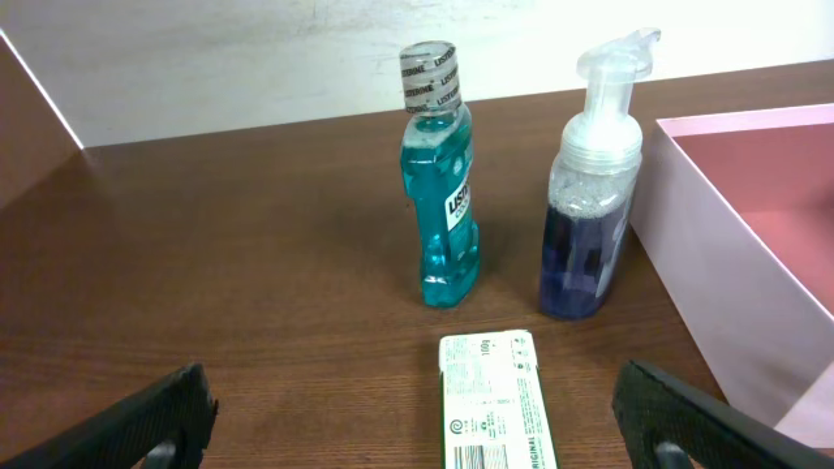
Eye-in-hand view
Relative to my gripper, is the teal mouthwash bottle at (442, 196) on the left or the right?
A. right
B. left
A
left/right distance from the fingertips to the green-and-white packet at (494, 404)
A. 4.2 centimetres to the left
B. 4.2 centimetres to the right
B
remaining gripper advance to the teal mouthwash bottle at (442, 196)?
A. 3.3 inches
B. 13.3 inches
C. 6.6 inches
C
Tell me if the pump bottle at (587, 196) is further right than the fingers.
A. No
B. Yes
B
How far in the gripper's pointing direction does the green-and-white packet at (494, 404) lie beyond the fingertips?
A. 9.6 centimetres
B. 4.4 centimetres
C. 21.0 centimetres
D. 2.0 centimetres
A
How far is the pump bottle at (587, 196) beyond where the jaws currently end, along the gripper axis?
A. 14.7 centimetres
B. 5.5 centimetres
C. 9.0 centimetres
A
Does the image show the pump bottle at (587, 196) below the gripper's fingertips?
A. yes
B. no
B
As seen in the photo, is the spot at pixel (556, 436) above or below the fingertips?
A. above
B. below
B
